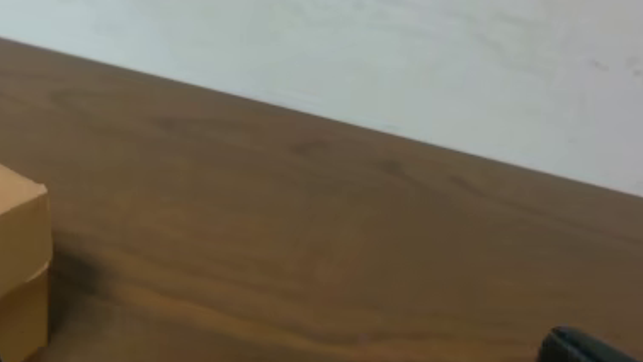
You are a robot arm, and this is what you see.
What is the true 3D distance from the spot at (176,189) to the spot at (21,255)?
A: 4.4 centimetres B: 20.7 centimetres C: 7.4 centimetres D: 12.3 centimetres

B: 20.7 centimetres

In this photo, does the spot at (443,264) lie less than 100 centimetres from the point the shot was taken from?
A: Yes B: No

A: Yes

Checking: how far is the spot at (392,272) from the spot at (443,264)?
A: 5.0 centimetres B: 20.1 centimetres C: 10.0 centimetres

A: 5.0 centimetres

Report the depth value at the spot at (295,255).
A: 39.8 centimetres B: 20.0 centimetres

A: 39.8 centimetres

